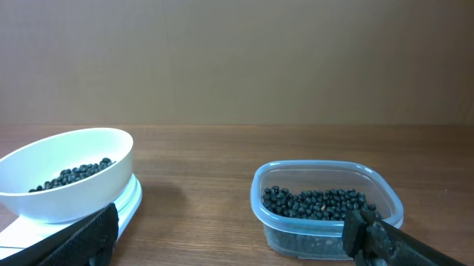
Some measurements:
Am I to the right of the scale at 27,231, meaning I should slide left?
Yes.
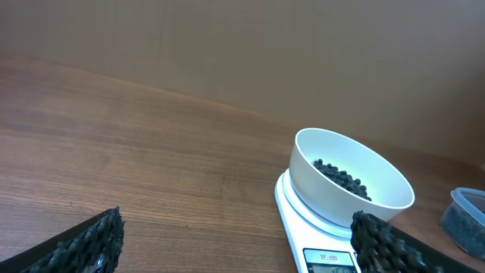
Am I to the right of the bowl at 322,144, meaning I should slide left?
No.
